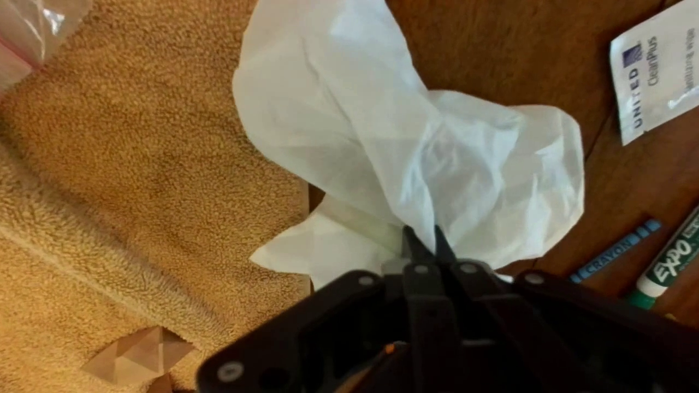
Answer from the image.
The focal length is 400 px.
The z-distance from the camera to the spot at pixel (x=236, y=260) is 23cm.
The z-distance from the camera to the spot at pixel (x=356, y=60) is 15cm.
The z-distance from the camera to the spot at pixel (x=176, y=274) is 23cm.
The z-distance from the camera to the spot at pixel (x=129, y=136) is 18cm.
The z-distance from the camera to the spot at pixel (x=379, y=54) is 15cm.
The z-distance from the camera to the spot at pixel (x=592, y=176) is 24cm.
